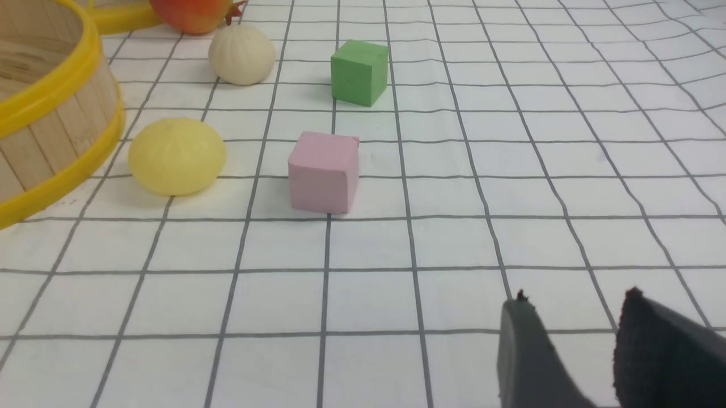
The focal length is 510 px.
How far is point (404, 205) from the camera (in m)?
0.31
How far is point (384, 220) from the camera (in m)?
0.30
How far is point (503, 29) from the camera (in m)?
0.50
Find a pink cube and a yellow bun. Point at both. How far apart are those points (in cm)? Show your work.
Pink cube: pixel (324, 156), depth: about 29.2 cm
Yellow bun: pixel (177, 154), depth: about 29.4 cm
Offset in the image plane: about 8.3 cm
Depth offset = 29.4 - 29.2 = 0.2 cm
Total distance = sqrt(offset in the image plane^2 + depth offset^2) = sqrt(8.3^2 + 0.2^2) = 8.3 cm
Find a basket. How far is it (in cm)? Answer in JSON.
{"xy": [61, 105], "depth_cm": 29.5}
